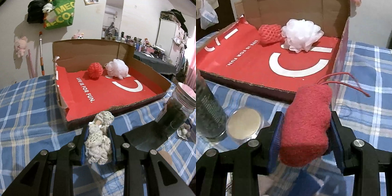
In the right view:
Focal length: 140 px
Give me the range from the camera to the red fuzzy pouch seen at (306, 126).
Answer:
About 0.099 m
depth of the spot at pixel (338, 48)
Answer:
About 0.326 m
What's the length of the vector from the spot at pixel (339, 180) to the pouf seen at (301, 35)?
Answer:
About 0.290 m
How far does the cork lid seen at (244, 123) lie from the point of view of this shot?
Answer:
About 0.127 m
is the camera less than 0.2 m away from the red ball seen at (269, 35)
Answer:
No
How long would a straight line from the red fuzzy pouch seen at (306, 126) to the spot at pixel (353, 13) be?
Answer:
About 1.276 m
what is distance of the pouf seen at (301, 35) to the camera
Answer:
About 0.304 m
Find out if the spot at pixel (273, 91) is farther than 0.3 m from the camera
Answer:
No
